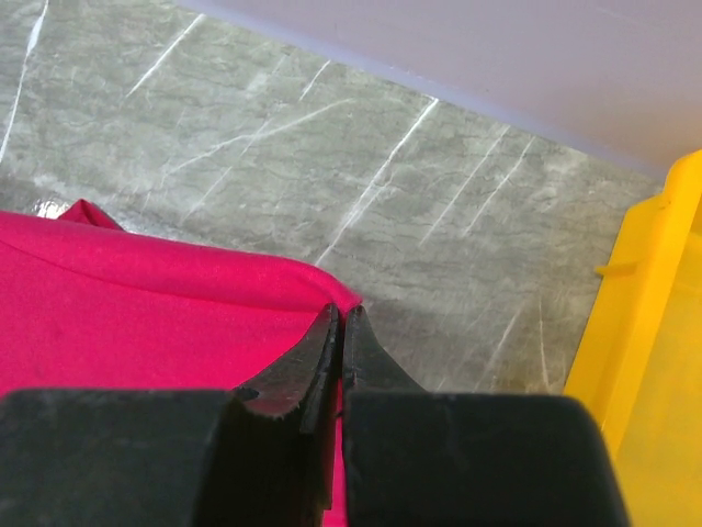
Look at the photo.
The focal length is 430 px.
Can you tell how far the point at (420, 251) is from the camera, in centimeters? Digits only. 25.0
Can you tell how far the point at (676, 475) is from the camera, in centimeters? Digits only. 24.2
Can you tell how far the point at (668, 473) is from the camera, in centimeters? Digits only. 24.2
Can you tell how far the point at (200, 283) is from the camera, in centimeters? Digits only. 23.0
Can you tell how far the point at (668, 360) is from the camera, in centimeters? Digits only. 24.8
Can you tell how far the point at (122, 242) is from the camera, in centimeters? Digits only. 23.1
